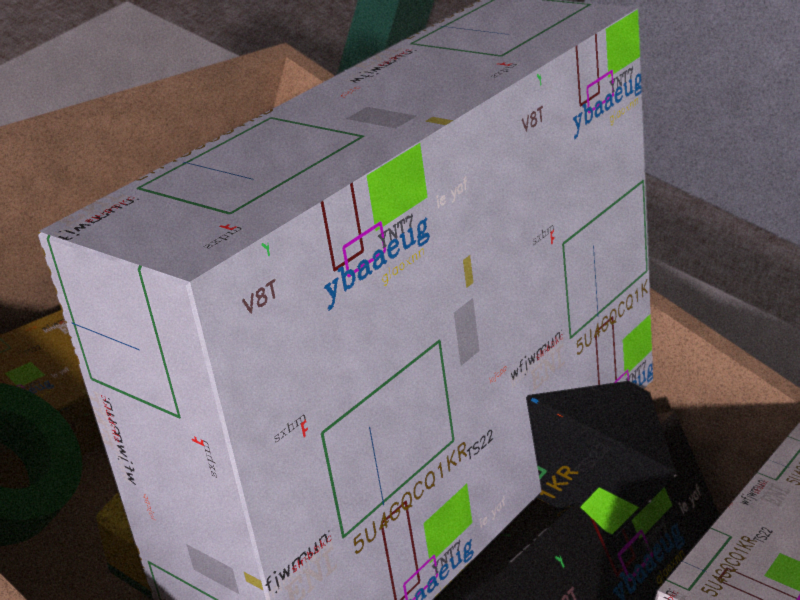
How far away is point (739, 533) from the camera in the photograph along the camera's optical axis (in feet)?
1.21

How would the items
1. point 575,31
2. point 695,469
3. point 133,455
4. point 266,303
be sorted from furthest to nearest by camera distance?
point 695,469, point 575,31, point 133,455, point 266,303

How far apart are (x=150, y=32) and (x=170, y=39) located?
0.01 meters

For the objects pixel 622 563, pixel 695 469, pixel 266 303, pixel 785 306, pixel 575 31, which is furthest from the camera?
pixel 785 306

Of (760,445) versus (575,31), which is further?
(760,445)

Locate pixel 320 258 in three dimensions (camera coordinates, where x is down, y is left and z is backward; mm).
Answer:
(-11, 20, -315)

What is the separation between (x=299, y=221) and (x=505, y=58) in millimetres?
110

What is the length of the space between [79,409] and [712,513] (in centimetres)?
25.4

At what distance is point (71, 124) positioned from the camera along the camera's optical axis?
49.0 centimetres

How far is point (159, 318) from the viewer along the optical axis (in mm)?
298

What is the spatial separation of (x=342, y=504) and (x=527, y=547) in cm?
9.2

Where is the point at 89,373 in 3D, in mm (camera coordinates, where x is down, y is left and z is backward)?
(20, 84, -336)

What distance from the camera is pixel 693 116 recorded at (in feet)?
6.86

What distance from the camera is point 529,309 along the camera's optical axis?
0.40m

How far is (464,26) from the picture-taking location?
16.33 inches

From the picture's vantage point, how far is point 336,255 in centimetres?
32.0

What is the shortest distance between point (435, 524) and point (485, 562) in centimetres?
4.0

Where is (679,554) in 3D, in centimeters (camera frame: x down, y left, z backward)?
(9.7, -10.6, -47.1)

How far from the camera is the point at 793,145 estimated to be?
2048 mm

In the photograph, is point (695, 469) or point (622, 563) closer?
point (622, 563)

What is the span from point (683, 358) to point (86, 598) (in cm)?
25.2

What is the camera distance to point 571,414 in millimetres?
417
